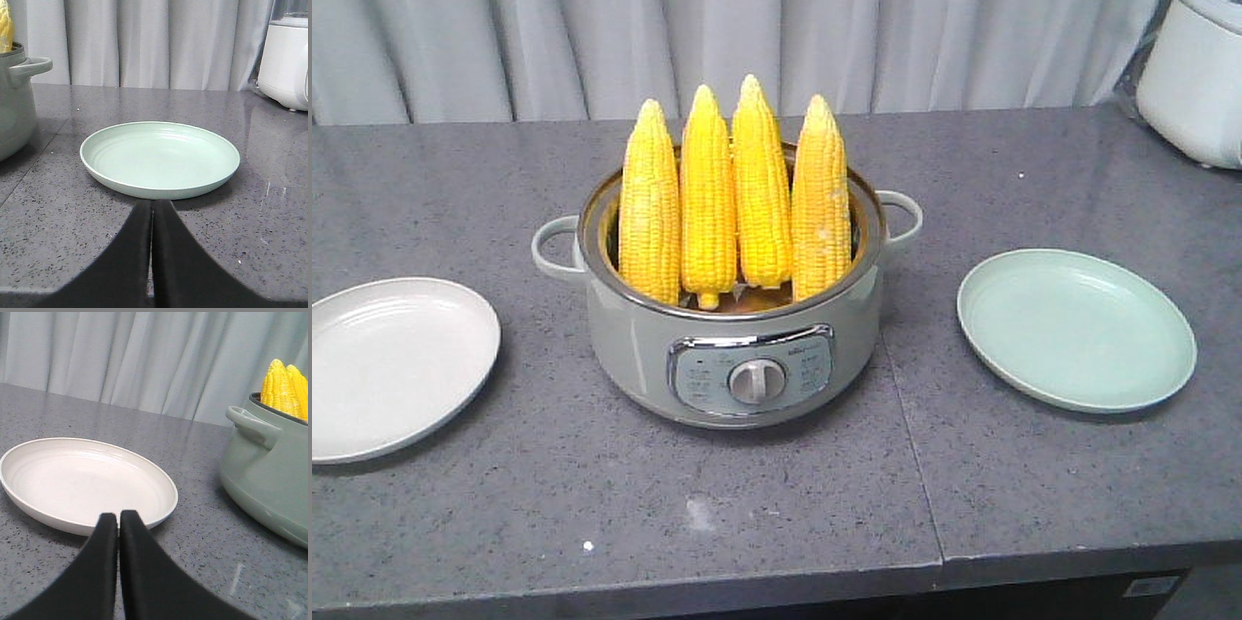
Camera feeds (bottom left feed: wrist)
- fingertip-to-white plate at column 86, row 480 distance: 261 millimeters
